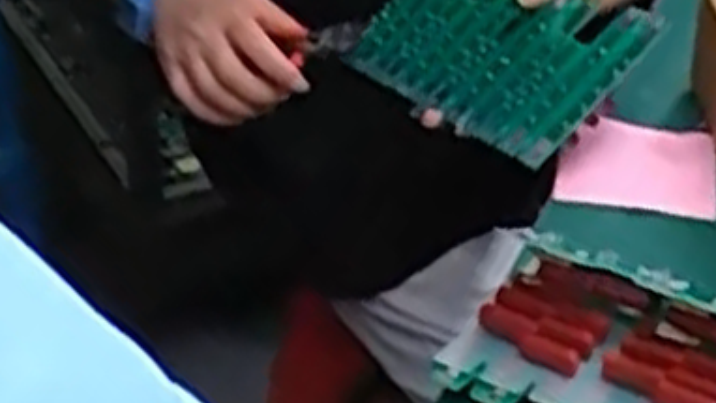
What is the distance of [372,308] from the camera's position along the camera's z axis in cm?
100.9

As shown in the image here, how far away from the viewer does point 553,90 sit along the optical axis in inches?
29.30

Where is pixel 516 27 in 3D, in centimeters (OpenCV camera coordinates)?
(9.0, -9.9, 78.8)

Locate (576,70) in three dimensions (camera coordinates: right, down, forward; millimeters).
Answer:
(117, -70, 742)

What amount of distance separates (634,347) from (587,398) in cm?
3.0

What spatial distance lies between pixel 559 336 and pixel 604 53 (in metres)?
0.208

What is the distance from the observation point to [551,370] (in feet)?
1.888

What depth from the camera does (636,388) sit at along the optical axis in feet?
1.837

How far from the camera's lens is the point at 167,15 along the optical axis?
0.923 m

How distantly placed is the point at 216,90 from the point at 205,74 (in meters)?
0.013

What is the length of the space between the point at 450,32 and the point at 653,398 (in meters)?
0.333

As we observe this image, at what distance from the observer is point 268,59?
885 mm

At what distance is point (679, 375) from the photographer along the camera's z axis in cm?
55.8

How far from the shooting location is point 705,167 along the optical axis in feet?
2.420

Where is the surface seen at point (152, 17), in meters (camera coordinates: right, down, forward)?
(-0.136, -0.122, 0.940)

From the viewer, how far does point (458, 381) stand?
0.580 meters
